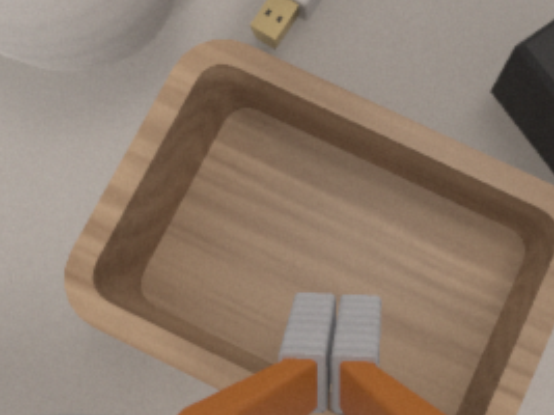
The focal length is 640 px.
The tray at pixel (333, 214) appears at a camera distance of 166 millimeters.
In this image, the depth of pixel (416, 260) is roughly 161 millimeters.
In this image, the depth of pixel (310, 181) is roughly 168 millimeters.
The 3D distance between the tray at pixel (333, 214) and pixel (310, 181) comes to 11 millimeters.
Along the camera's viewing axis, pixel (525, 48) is 138 millimeters out.
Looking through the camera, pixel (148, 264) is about 170 millimeters away.
